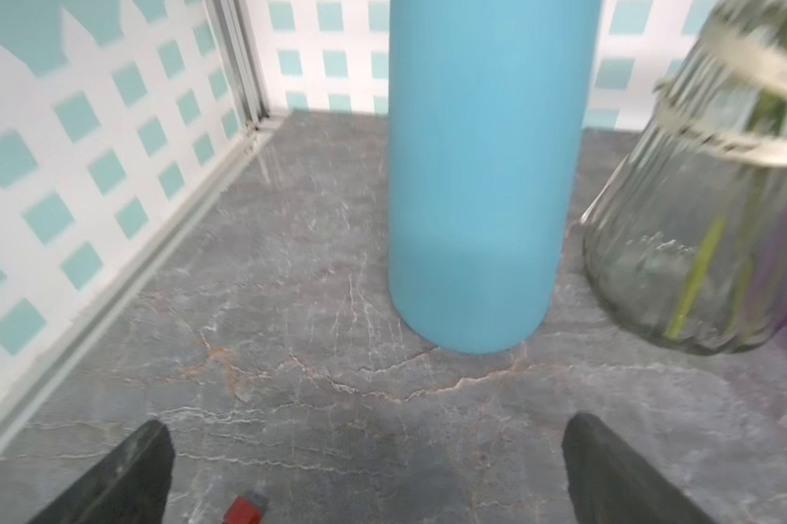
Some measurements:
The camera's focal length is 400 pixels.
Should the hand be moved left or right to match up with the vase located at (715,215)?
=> right
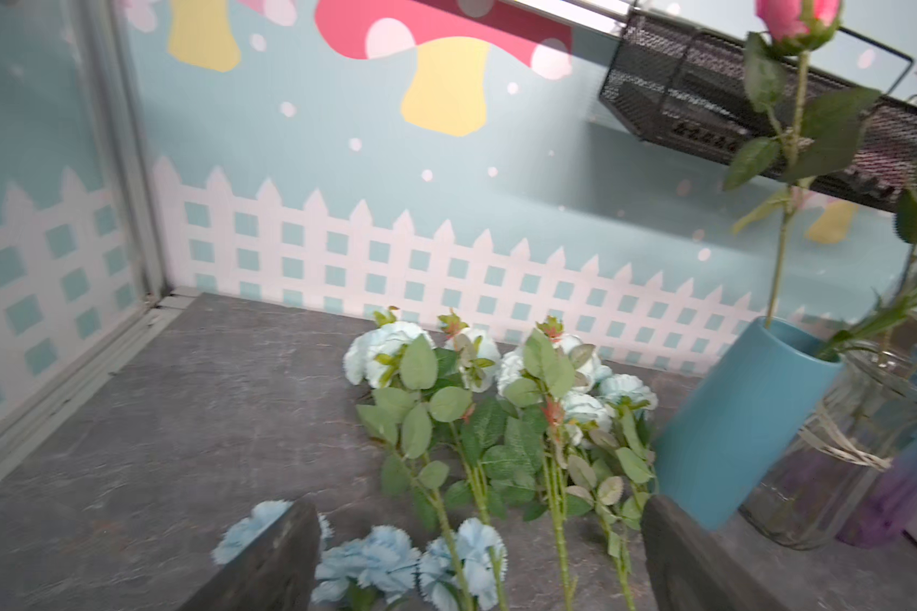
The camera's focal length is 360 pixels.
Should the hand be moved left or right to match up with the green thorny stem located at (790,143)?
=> right
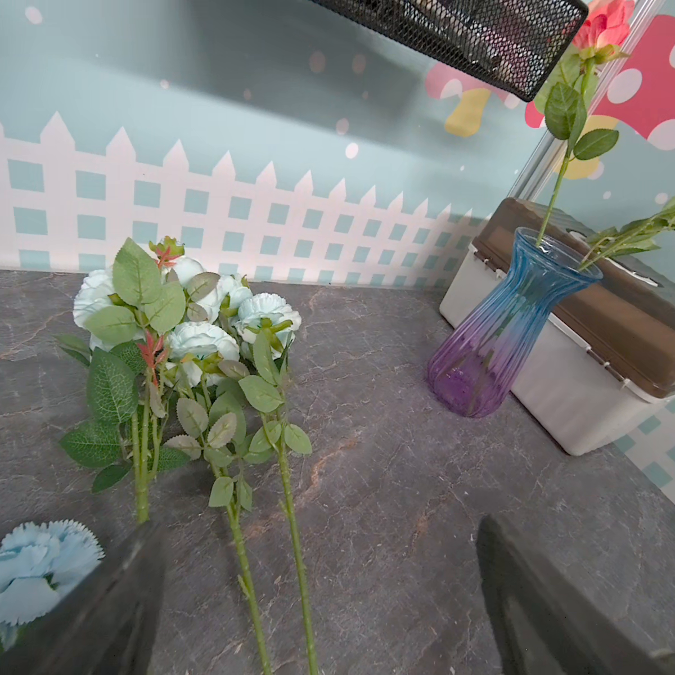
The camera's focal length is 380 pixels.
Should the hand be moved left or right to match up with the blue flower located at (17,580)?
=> left
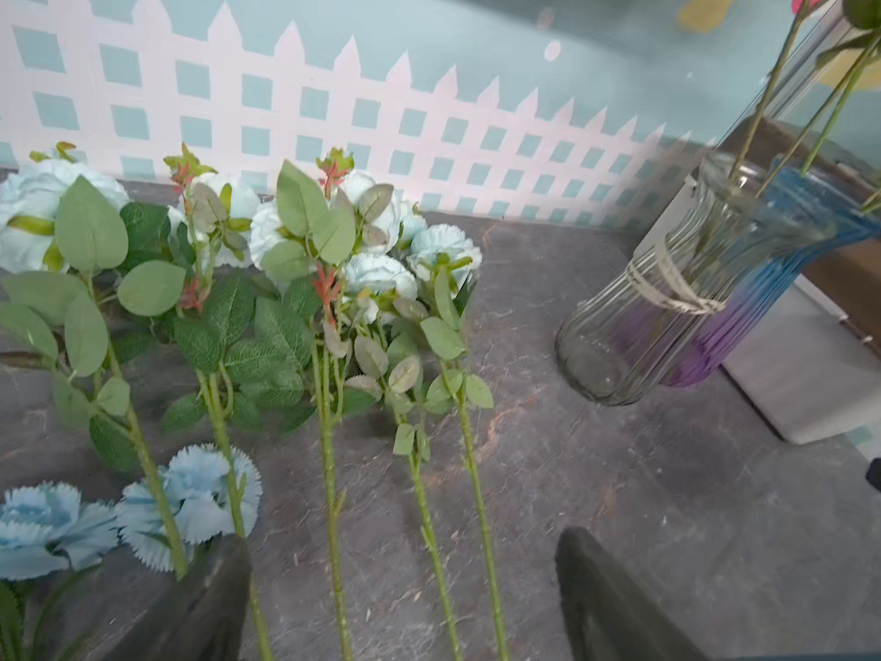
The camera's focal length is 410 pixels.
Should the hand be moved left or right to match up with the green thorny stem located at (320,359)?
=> left
